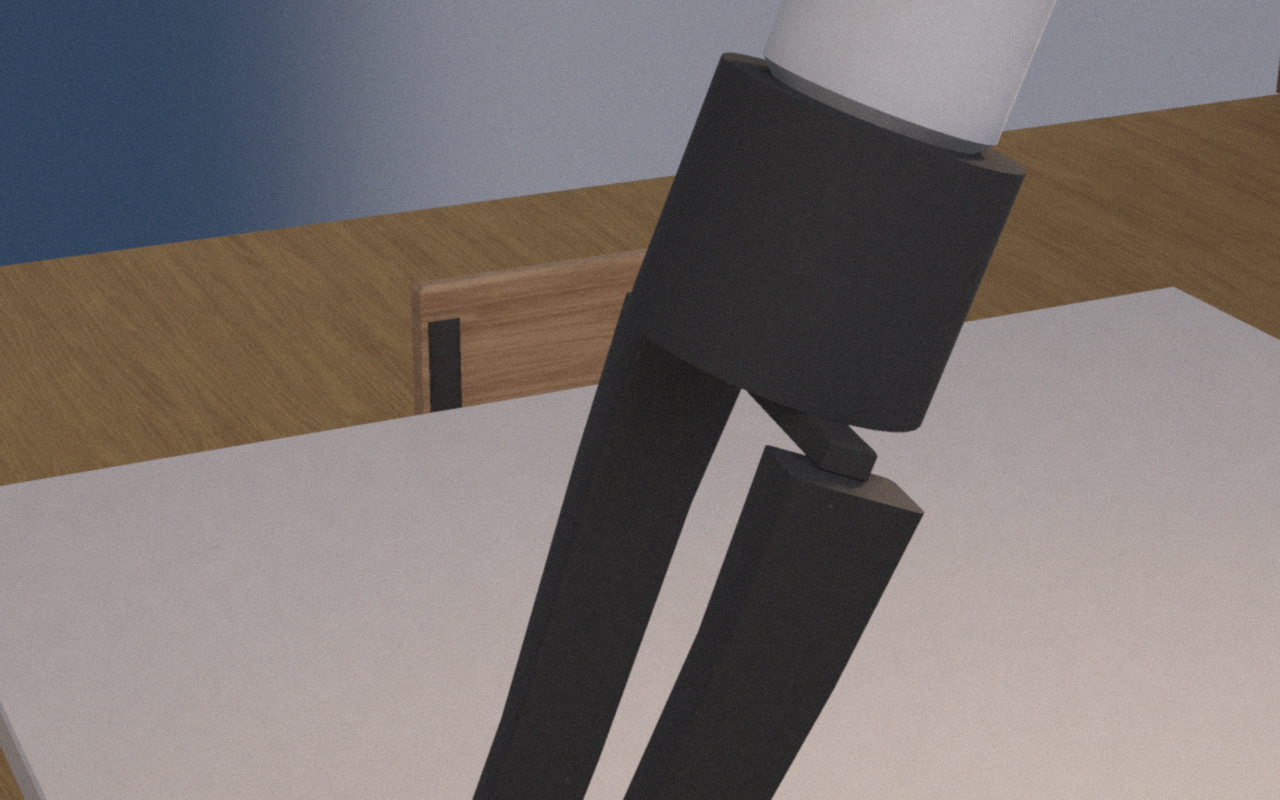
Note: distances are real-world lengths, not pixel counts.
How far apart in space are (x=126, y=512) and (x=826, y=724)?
0.48 metres

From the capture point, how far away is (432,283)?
2.04 meters

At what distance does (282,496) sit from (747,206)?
1111 mm

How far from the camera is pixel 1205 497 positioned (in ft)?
5.03

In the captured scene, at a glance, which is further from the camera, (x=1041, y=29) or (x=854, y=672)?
(x=854, y=672)

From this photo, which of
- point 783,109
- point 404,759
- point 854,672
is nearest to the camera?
point 783,109

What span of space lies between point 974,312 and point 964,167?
4.04 metres

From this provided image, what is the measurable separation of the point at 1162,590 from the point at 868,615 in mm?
1007

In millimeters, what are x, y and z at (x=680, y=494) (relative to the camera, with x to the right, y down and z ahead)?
(9, 20, 526)

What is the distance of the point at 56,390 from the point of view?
4.08 m

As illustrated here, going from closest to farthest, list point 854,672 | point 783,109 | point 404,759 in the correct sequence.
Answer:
point 783,109, point 404,759, point 854,672

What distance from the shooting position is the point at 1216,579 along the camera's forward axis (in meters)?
1.43

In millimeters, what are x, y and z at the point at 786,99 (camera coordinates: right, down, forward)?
(26, -54, 443)

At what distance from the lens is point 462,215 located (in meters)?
4.95

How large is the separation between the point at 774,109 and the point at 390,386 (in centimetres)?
368.1

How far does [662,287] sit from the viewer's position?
461 mm

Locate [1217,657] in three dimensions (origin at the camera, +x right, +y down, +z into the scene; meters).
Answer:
(0.314, 0.140, 1.339)

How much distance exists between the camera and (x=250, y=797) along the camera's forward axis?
120.0cm

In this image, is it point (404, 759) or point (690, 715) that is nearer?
point (690, 715)

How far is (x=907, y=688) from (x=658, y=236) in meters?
0.87

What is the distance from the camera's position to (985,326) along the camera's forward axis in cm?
181.2

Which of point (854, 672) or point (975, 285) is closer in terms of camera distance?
point (975, 285)

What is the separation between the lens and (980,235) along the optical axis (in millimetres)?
454
